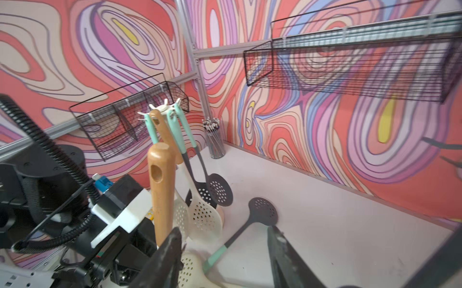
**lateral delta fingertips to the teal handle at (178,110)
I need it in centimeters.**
Left: 9.7 cm

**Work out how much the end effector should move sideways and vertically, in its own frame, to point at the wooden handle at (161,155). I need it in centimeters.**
Left: 5.0 cm and up: 2.4 cm

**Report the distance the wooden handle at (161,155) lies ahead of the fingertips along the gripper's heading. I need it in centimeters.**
About 4.7 cm

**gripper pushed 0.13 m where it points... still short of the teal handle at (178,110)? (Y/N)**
Y

